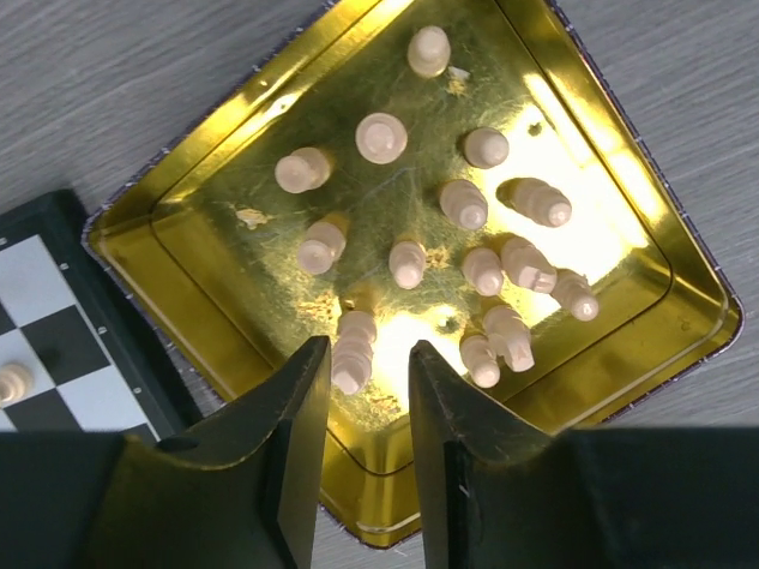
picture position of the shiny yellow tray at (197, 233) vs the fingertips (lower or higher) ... higher
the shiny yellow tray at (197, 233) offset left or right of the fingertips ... 7.5cm left
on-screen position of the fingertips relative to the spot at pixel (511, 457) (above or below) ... above
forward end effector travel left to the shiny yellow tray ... 8.2cm
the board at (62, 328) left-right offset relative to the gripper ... 13.7cm left
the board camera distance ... 23.0cm
